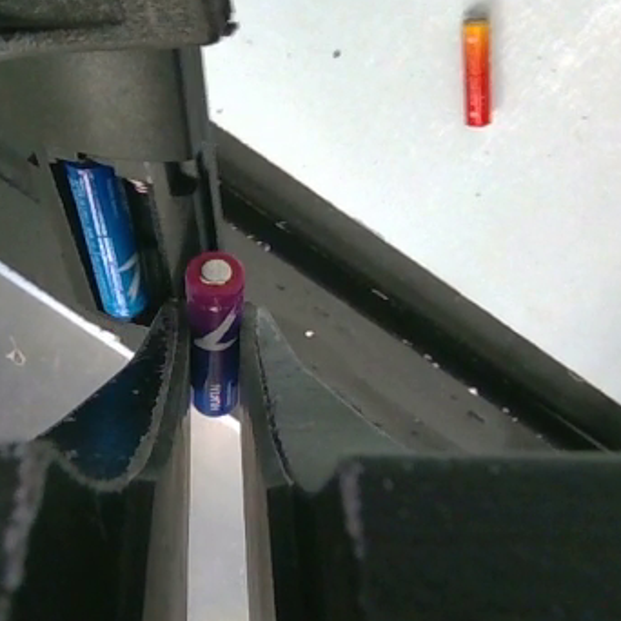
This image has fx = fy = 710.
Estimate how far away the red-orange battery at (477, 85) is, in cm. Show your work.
Physical span ≈ 4.3 cm
Opposite edges: (475, 19), (479, 126)
Apparent span = √((479 − 475)² + (126 − 19)²) = 107 px
Distance from the camera = focal length × physical span / apparent span = 710 × 4.3 / 107 = 28.5 cm
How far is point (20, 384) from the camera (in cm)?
48.9
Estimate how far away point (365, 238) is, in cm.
35.2
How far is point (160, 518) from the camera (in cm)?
7.4
